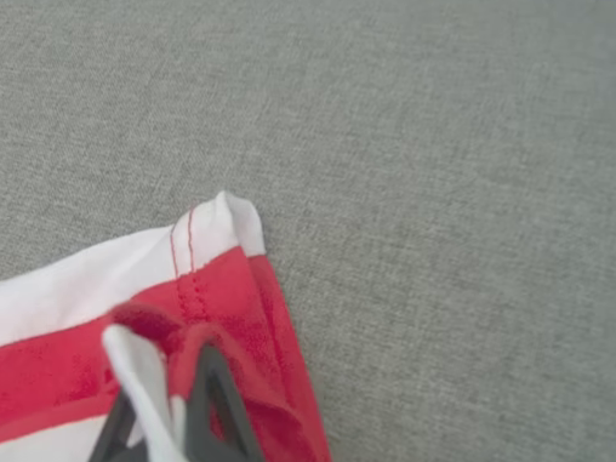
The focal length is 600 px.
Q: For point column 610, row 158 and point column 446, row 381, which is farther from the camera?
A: Point column 610, row 158.
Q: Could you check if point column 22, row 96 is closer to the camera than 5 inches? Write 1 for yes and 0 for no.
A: 0
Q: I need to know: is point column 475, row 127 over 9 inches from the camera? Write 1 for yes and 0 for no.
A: 0
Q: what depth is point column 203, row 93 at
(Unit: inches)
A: 7.4 inches.
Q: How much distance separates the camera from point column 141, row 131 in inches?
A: 7.2 inches.
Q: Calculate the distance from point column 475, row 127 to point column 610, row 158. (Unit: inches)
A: 1.2 inches.
